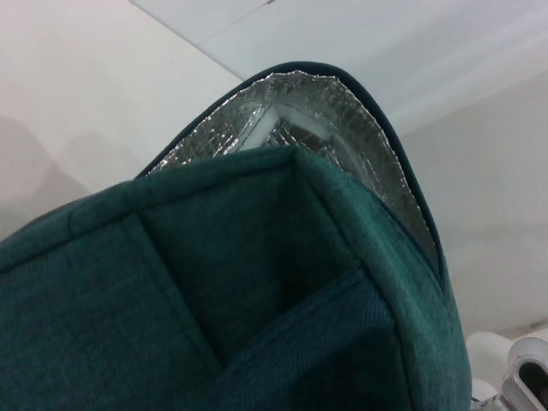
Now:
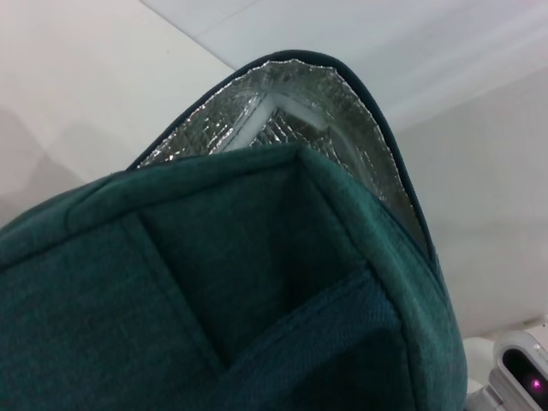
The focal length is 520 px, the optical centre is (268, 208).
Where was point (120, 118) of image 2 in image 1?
[125, 126]
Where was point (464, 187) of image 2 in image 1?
[469, 190]
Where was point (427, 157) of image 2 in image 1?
[431, 161]
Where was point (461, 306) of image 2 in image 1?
[468, 309]
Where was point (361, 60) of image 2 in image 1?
[364, 65]
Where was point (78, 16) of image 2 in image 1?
[83, 27]
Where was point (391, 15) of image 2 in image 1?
[393, 20]
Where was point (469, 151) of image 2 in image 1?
[473, 154]
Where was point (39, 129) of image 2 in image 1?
[47, 139]
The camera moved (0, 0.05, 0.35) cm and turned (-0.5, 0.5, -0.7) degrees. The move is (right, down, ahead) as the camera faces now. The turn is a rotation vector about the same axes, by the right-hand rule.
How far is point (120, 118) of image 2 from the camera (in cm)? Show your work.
Same point in image 1: (125, 126)
Lens distortion: small
Corrected for the turn = (125, 126) rotated by (0.5, -0.5, 0.7) degrees = (121, 119)
Shift in x = 121 - 120 = 1 px, too small to triangulate
Depth by eye ≈ 38.9 cm
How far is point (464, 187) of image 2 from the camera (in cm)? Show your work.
Same point in image 1: (469, 190)
Lens distortion: small
Corrected for the turn = (469, 190) rotated by (0.5, -0.5, 0.7) degrees = (464, 188)
Shift in y = 188 - 187 = 1 px, too small to triangulate
Depth by eye ≈ 150.7 cm
